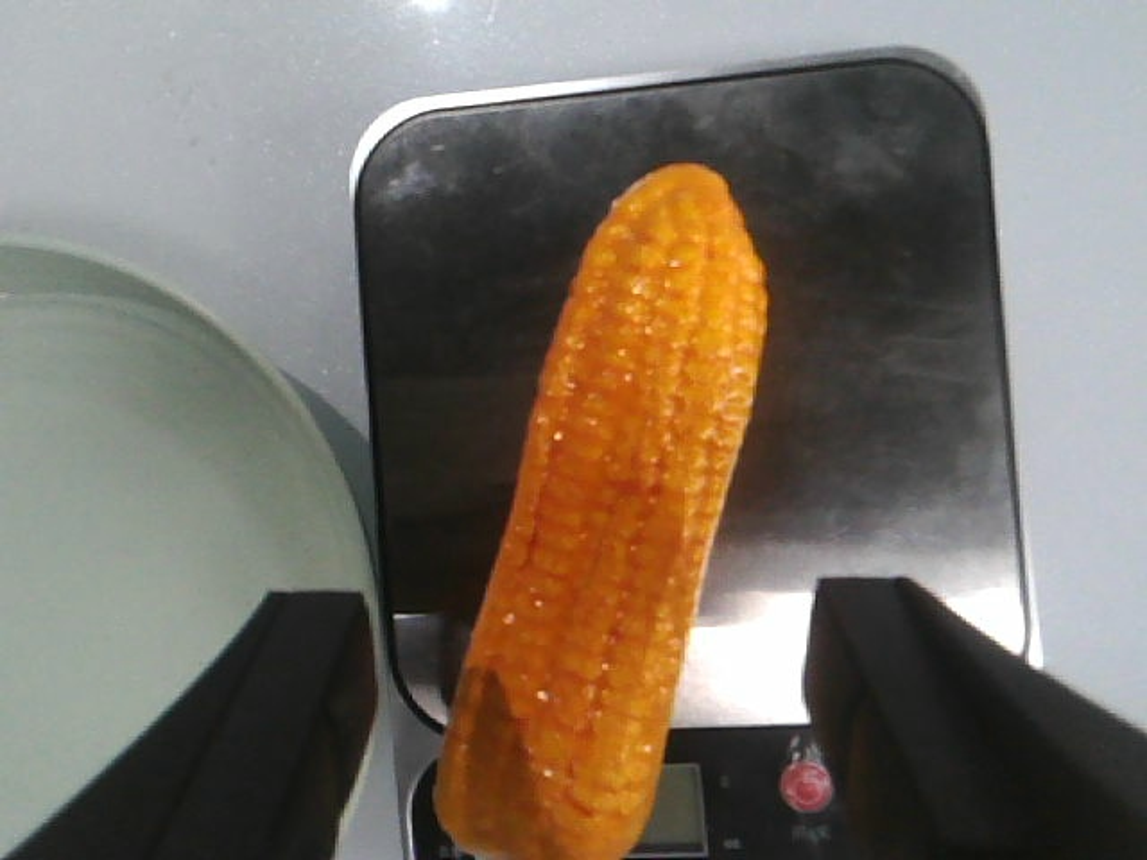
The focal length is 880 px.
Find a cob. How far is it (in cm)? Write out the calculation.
Location: (570, 670)
Edges: (516, 492), (709, 540)
Apparent size = √((709 - 516)² + (540 - 492)²) = 199 px
Actual size ≈ 3.5 cm
Depth = focal length · actual size / apparent size = 880 · 3.5 / 199 = 15.5 cm
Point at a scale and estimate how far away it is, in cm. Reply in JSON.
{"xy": [873, 470], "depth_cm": 18.5}
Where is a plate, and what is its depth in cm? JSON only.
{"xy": [172, 484], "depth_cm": 23.4}
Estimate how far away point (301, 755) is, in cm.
8.1
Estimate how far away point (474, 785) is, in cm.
15.6
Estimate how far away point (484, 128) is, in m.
0.19
